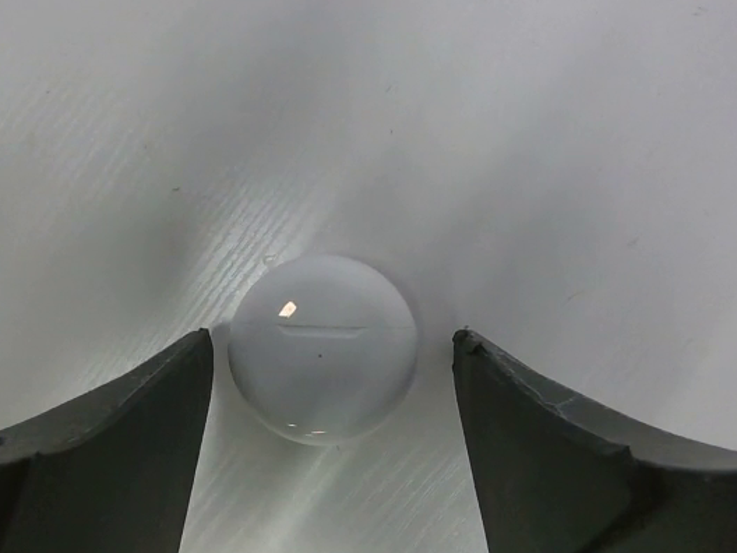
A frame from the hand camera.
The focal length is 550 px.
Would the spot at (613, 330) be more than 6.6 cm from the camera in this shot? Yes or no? yes
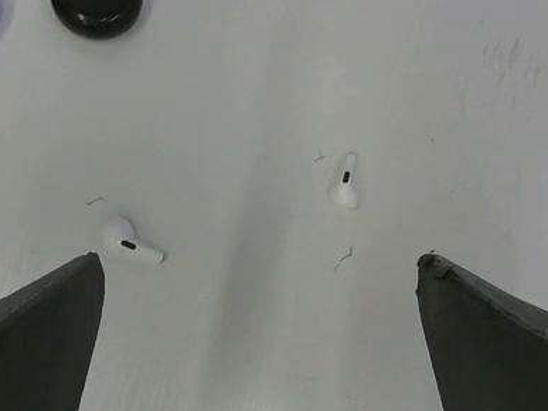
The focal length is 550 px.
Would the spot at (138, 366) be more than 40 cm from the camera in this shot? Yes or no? no
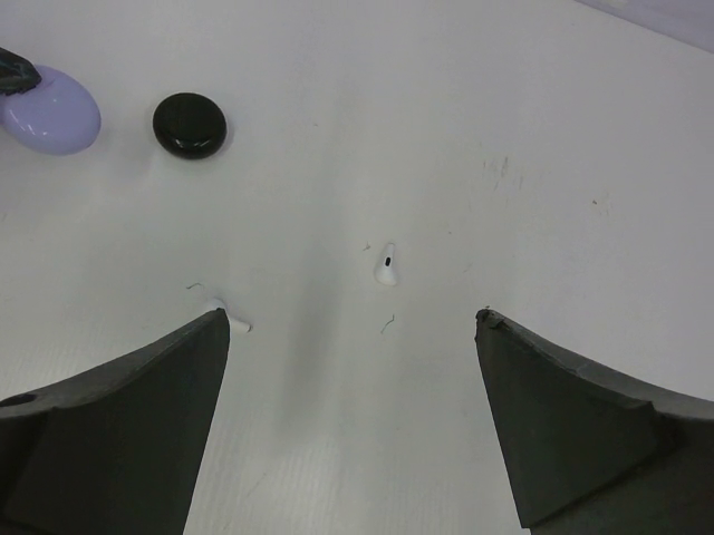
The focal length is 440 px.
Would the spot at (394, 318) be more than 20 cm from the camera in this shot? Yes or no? yes
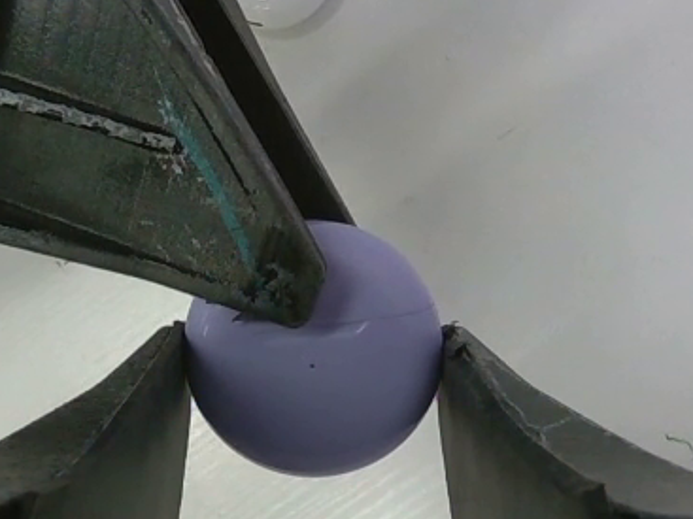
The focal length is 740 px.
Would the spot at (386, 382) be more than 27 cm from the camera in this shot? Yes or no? no
